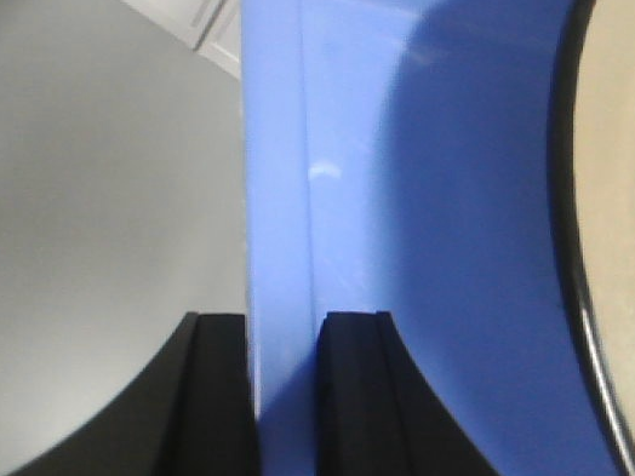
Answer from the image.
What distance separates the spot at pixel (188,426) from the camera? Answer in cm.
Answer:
8.2 centimeters
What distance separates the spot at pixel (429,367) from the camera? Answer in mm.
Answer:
185 millimeters
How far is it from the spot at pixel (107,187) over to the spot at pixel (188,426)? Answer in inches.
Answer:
43.7 inches
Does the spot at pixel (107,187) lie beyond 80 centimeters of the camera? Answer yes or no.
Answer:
yes
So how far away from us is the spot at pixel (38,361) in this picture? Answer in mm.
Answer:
1026 millimeters
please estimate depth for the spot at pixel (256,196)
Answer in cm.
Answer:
11.3 centimeters
